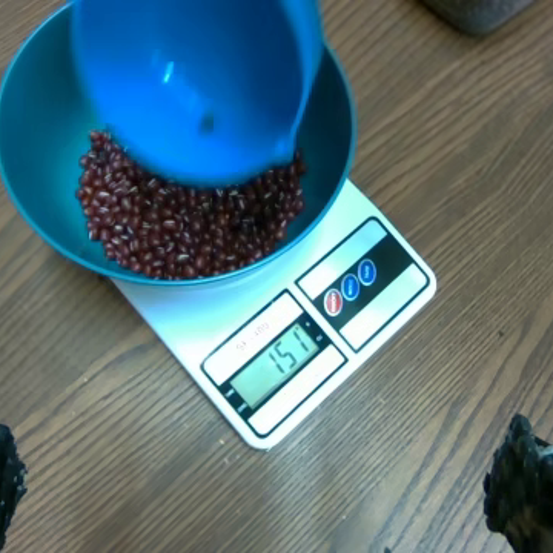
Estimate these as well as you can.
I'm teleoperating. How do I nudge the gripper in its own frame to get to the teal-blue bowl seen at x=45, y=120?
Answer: 11.5 cm left, 3.2 cm up and 19.9 cm forward
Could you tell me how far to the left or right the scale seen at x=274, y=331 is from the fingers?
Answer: 0.5 cm right
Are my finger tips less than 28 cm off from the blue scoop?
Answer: yes
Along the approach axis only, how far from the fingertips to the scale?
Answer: 17.6 cm
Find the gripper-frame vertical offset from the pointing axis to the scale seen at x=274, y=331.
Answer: 8.3 cm down
